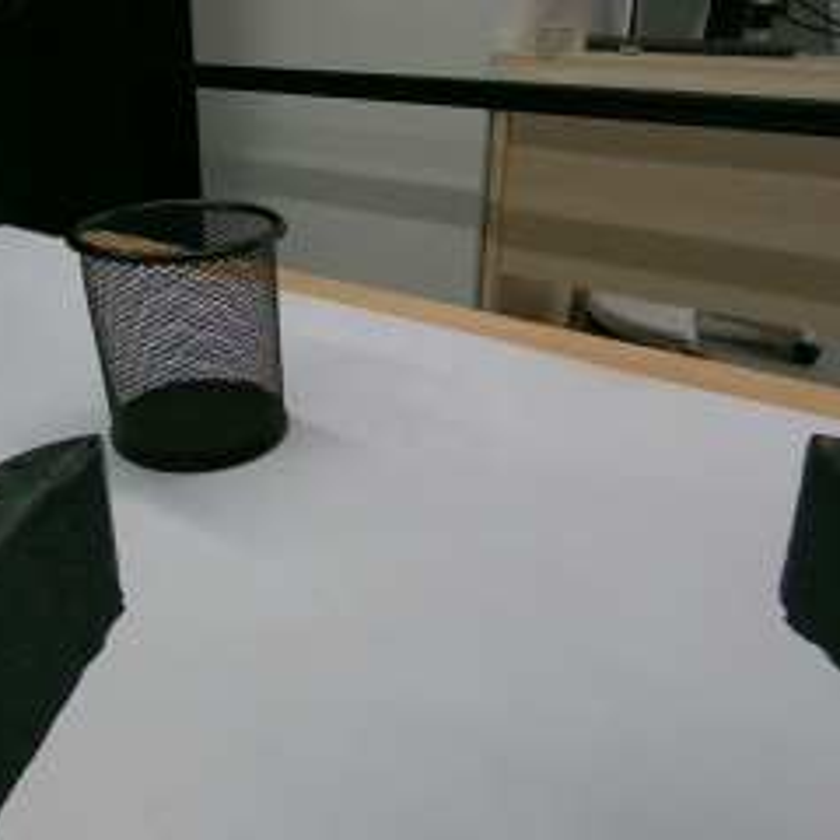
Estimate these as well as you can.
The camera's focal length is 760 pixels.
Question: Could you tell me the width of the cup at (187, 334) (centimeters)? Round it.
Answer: 7 centimeters

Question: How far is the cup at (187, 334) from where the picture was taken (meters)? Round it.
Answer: 0.30 meters

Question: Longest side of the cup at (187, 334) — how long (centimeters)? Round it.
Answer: 13 centimeters

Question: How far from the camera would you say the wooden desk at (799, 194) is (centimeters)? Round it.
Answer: 124 centimeters

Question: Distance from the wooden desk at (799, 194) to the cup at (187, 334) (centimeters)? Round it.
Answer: 126 centimeters

